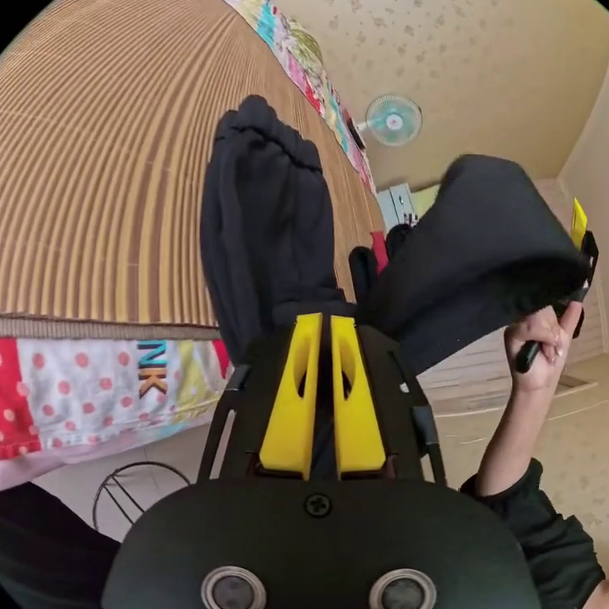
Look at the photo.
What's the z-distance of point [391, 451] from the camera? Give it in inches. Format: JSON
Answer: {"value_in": 2.3}
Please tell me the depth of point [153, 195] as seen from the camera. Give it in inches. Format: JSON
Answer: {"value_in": 7.8}
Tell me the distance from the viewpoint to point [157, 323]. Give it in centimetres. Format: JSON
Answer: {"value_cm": 18.4}
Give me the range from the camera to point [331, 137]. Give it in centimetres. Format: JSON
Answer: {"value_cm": 84.0}
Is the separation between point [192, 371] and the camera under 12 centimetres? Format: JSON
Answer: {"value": false}
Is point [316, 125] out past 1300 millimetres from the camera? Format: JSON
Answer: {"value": false}
